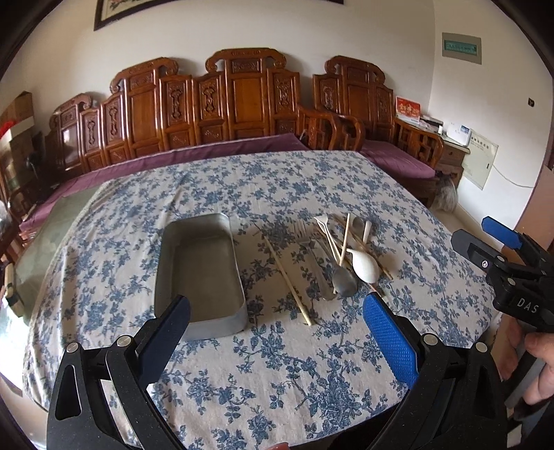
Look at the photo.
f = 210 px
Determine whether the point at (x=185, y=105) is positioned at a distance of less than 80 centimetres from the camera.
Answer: Nope.
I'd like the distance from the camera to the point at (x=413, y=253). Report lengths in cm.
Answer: 38.0 centimetres or so.
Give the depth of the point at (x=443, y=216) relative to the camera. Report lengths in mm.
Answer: 1366 millimetres, roughly.
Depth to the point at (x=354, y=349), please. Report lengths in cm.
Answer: It's 24.6 centimetres away.
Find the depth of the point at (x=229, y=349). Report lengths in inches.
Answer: Estimated at 9.7 inches.
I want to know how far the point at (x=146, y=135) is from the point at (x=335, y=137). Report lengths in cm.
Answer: Roughly 117.5 centimetres in a straight line.
